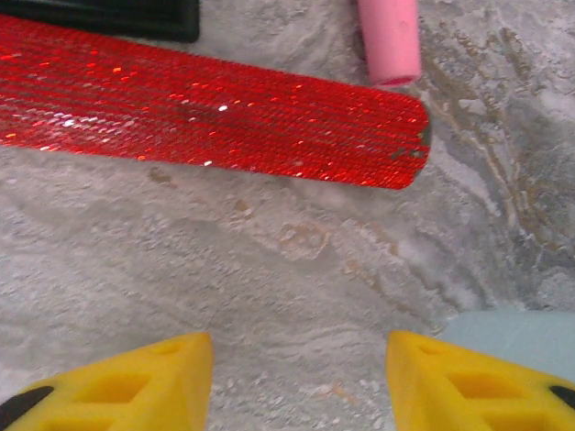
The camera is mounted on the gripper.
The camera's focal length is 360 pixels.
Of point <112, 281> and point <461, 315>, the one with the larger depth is point <461, 315>.
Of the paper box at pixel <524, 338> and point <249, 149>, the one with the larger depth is the paper box at pixel <524, 338>.
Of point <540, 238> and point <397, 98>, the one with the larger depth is point <540, 238>.
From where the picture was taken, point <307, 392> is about 15.4 cm away.
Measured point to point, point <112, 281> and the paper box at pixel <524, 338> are 20.0 cm apart.
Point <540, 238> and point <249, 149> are 16.7 cm apart.
